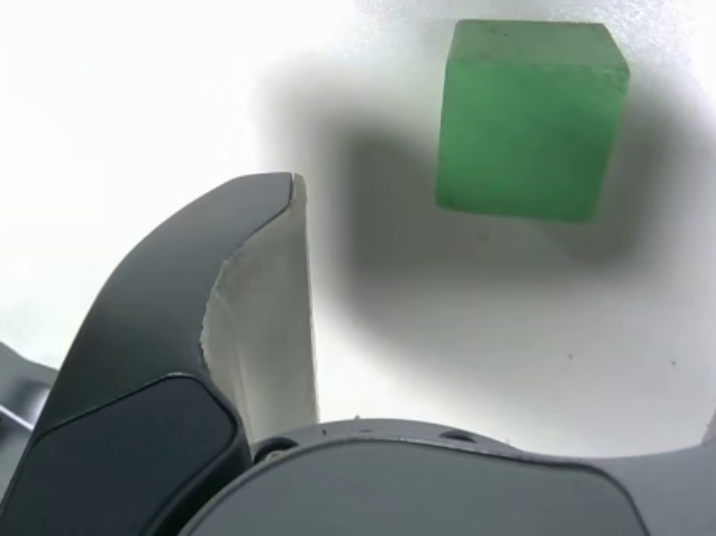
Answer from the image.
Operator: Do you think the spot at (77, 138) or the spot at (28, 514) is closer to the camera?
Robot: spot at (28, 514)
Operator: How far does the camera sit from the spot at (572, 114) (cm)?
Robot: 14.3
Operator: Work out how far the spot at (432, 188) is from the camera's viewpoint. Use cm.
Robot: 20.5
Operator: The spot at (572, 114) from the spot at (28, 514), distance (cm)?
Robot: 13.1
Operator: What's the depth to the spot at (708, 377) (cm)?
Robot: 22.8
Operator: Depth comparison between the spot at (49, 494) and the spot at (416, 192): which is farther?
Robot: spot at (416, 192)
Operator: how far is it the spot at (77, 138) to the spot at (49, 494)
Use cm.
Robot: 18.9
